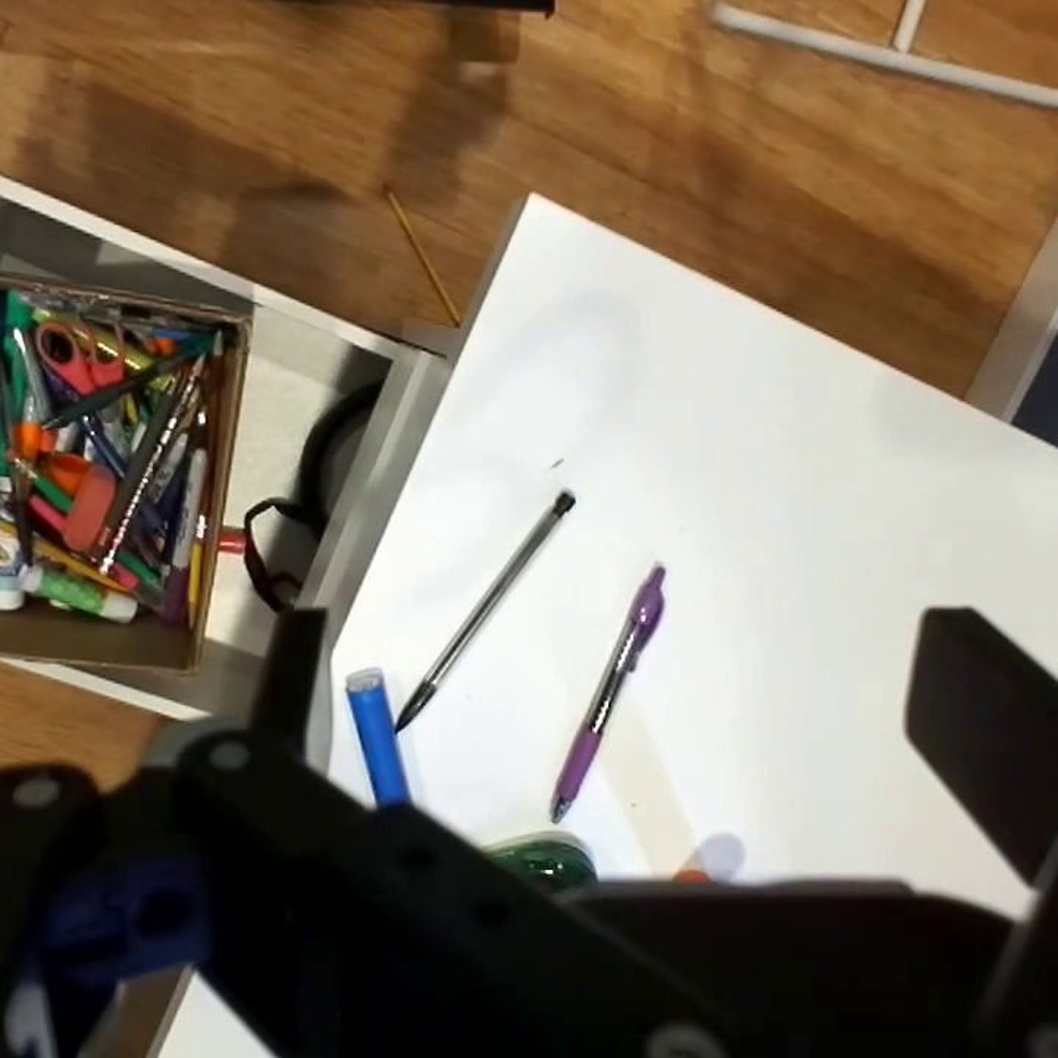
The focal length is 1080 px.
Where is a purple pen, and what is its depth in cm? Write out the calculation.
Pixel: (650, 604)
Opposite edges: (556, 821), (664, 569)
Apparent size = √((664 - 556)² + (821 - 569)²) = 274 px
Actual size ≈ 14.2 cm
Distance from the camera = focal length × actual size / apparent size = 1080 × 14.2 / 274 = 56.0 cm
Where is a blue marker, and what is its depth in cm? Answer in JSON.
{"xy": [369, 681], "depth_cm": 53.1}
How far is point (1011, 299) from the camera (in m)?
1.352
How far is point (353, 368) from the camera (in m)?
0.885
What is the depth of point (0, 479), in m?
0.706
